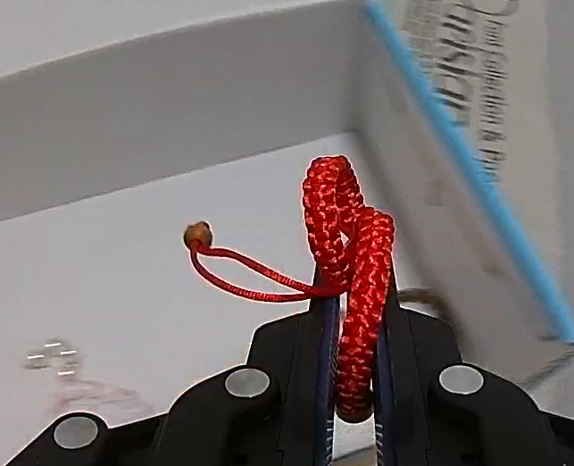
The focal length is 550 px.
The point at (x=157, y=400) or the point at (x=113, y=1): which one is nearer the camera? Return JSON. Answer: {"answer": "point at (x=157, y=400)"}
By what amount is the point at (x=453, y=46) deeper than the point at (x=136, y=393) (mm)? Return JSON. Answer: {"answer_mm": 134}
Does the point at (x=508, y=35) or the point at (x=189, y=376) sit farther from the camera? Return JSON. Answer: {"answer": "point at (x=508, y=35)"}
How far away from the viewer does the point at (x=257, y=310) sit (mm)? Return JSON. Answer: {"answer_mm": 331}
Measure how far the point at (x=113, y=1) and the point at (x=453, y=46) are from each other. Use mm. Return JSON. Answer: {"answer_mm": 322}
